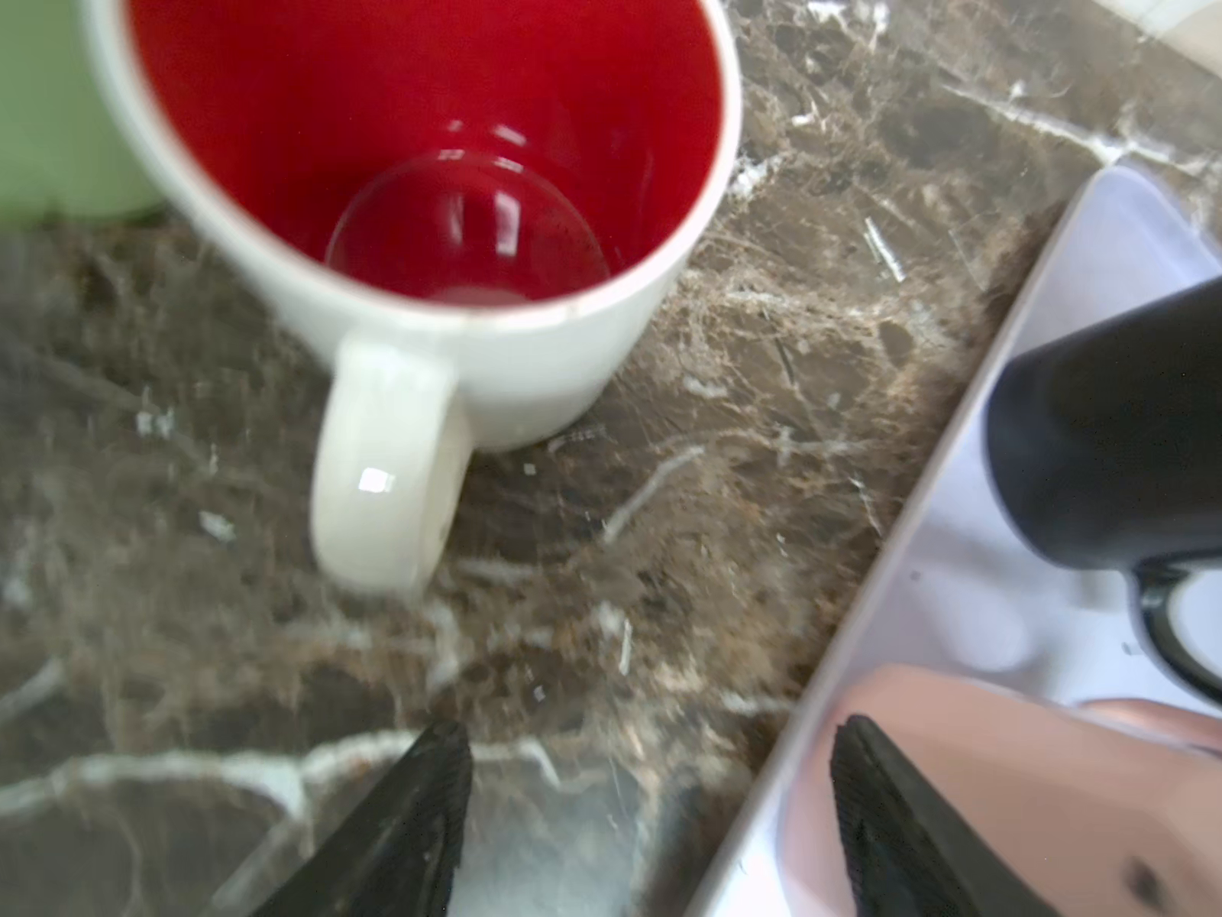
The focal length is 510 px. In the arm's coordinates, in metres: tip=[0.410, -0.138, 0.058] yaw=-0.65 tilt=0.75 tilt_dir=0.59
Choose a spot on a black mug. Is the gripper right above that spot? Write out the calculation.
Black mug: at (1186, 434)
Going straight down, the gripper lands at: (592, 706)
Error right in the picture ≈ 0.157 m
Error up in the picture ≈ 0.068 m
Picture right, in the arm's axes = (cos(yaw), sin(yaw)) = (cos(-0.65), sin(-0.65)) = (0.796, -0.605)
Picture up, in the arm's axes = (-sin(yaw), cos(yaw)) = (0.605, 0.796)
Move = error right · picture right + error up · picture up = 0.157 · (0.796, -0.605) + 0.068 · (0.605, 0.796) = (0.166, -0.041) m
New position = tip + move = (0.410, -0.138) + (0.166, -0.041) = (0.576, -0.179) m
Distance to move = √(0.166² + (-0.041)²) = 0.171 m
Lined up (within 0.02 m)? 0.171 ≥ 0.02, so no
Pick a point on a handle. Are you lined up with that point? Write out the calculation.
Handle: at (397, 431)
Going straight down, the gripper lands at: (592, 706)
Error right in the picture ≈ -0.043 m
Error up in the picture ≈ 0.049 m
Picture right, in the arm's axes = (cos(yaw), sin(yaw)) = (cos(-0.65), sin(-0.65)) = (0.796, -0.605)
Picture up, in the arm's axes = (-sin(yaw), cos(yaw)) = (0.605, 0.796)
Move = error right · picture right + error up · picture up = -0.043 · (0.796, -0.605) + 0.049 · (0.605, 0.796) = (-0.005, 0.065) m
New position = tip + move = (0.410, -0.138) + (-0.005, 0.065) = (0.405, -0.073) m
Distance to move = √((-0.005)² + 0.065²) = 0.065 m
Lined up (within 0.02 m)? 0.065 ≥ 0.02, so no
